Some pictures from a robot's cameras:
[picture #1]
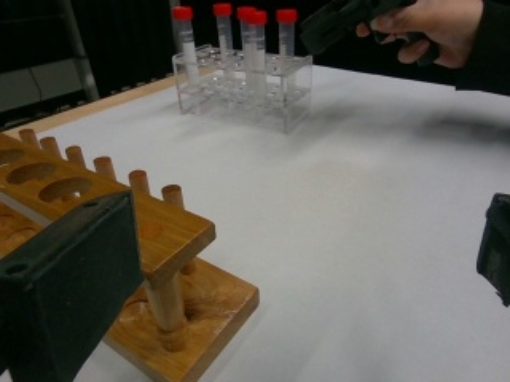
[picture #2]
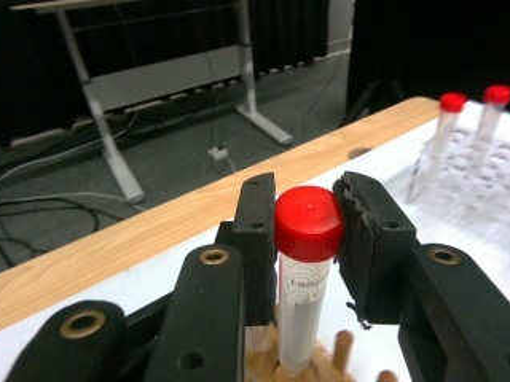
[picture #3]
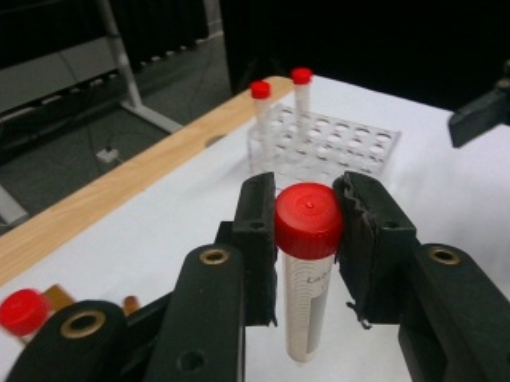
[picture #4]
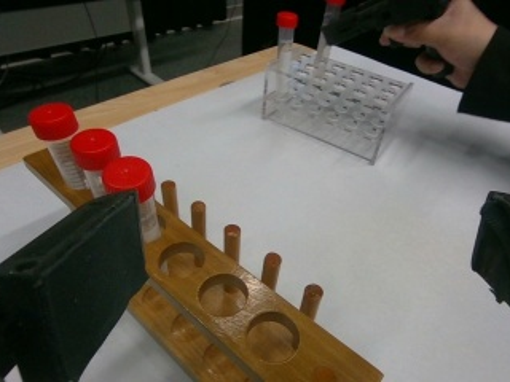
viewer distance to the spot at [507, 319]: 249 mm
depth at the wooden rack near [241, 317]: 153 mm
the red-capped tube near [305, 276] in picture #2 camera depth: 91 mm
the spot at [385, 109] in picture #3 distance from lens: 548 mm
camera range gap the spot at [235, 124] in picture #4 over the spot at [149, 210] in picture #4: 269 mm
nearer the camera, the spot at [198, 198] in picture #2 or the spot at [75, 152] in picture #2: The spot at [198, 198] in picture #2
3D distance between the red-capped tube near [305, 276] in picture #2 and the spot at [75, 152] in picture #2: 1927 mm
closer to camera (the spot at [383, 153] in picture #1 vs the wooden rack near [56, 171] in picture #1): The wooden rack near [56, 171] in picture #1
